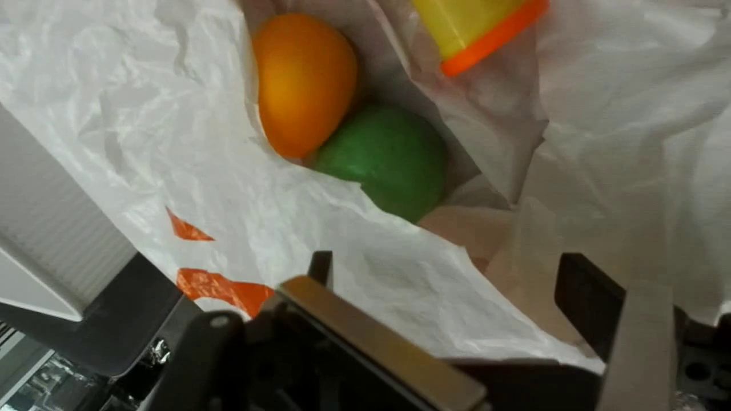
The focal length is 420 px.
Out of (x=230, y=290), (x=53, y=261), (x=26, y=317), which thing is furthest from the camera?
(x=26, y=317)

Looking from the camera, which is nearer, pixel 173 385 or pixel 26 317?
pixel 173 385

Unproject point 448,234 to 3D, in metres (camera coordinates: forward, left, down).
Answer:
(0.253, -0.049, 0.016)

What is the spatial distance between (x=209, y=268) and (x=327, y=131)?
9.9cm

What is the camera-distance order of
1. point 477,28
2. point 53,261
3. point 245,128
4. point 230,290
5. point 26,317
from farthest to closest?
point 26,317, point 53,261, point 230,290, point 245,128, point 477,28

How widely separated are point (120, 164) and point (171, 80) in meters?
0.062

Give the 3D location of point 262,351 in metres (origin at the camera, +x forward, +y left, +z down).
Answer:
(0.107, 0.027, 0.037)

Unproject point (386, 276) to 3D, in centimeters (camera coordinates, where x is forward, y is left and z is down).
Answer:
(18.2, -0.8, 3.0)

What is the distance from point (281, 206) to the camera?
0.200 m

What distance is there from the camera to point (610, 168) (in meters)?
0.181

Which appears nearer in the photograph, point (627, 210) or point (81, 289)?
point (627, 210)

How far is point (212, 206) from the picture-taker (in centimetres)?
21.4

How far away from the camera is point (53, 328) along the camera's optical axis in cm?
50.5

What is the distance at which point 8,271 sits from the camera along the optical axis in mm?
270

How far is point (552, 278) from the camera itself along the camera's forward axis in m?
0.207

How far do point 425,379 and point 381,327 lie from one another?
0.064 feet

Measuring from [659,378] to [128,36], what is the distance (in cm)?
21.7

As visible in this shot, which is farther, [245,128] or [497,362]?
[245,128]

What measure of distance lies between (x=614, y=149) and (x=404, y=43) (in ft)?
0.358

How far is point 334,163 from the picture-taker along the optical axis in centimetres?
22.8

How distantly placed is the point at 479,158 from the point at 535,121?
0.034 metres

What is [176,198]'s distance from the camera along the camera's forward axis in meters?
0.222

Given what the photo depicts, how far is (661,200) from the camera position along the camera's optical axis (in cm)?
16.2
